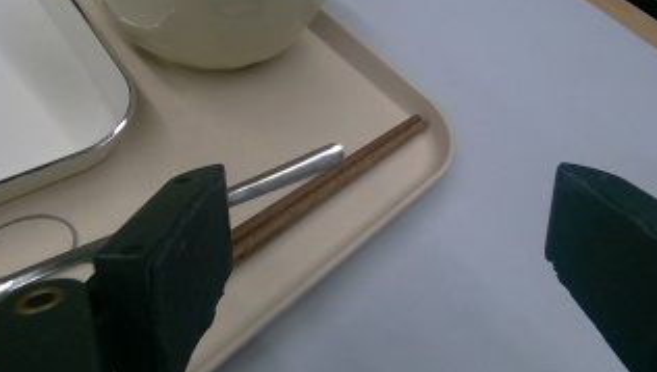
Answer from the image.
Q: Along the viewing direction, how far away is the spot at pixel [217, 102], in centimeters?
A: 21.1 cm.
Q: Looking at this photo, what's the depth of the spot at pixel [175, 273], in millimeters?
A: The spot at pixel [175, 273] sits about 71 mm away.
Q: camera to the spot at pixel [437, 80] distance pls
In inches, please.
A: About 10.1 in from the camera.
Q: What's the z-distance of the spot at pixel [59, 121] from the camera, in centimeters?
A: Somewhere near 18.8 cm.
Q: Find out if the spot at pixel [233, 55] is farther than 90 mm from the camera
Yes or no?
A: yes
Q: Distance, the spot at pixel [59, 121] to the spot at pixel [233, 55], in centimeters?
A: Roughly 7.6 cm.
